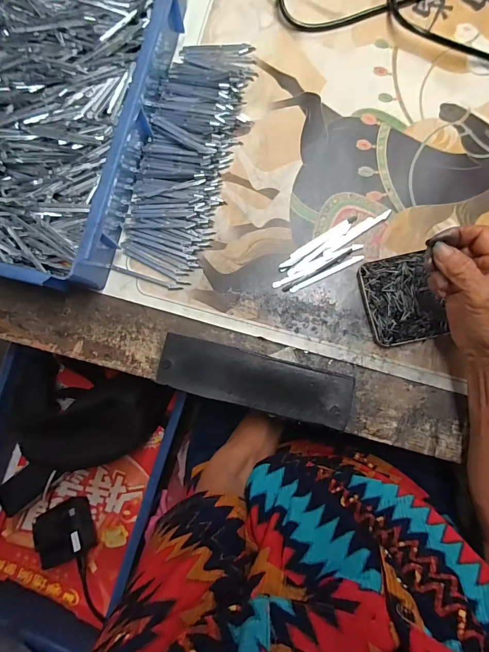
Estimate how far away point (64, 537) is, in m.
0.51
